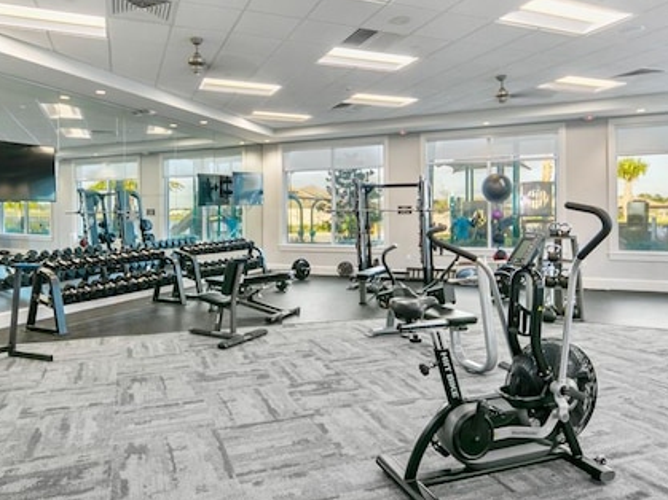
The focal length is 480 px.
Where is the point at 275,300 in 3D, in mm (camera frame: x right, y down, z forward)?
(-884, 723, 7104)

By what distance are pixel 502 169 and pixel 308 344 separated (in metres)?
6.03

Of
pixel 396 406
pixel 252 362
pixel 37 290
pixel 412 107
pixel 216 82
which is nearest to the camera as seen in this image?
pixel 396 406

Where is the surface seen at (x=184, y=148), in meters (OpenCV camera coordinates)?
(-2.78, -1.87, 8.63)

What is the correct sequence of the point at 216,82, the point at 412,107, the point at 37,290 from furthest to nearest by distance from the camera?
the point at 412,107 > the point at 216,82 > the point at 37,290

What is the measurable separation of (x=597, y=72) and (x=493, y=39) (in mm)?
2175

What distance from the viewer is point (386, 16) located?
429 centimetres

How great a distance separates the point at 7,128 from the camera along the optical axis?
5497 millimetres

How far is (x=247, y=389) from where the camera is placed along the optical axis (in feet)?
11.4

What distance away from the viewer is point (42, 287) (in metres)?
5.54

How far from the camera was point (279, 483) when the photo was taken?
2.31 meters

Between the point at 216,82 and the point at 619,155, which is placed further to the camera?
the point at 619,155

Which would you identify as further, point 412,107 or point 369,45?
point 412,107

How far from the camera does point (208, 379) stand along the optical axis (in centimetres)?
363

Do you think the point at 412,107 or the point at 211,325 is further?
the point at 412,107

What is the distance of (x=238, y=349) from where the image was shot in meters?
4.45

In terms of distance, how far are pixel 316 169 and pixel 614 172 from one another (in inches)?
211

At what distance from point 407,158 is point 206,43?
5498 millimetres

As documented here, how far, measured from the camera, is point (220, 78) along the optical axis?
6.13 metres

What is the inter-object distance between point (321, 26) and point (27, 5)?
2556 mm

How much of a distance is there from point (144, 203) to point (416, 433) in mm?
6316

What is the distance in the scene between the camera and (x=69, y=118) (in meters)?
6.18

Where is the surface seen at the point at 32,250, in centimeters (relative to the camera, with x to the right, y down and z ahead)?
(-373, 1, 570)
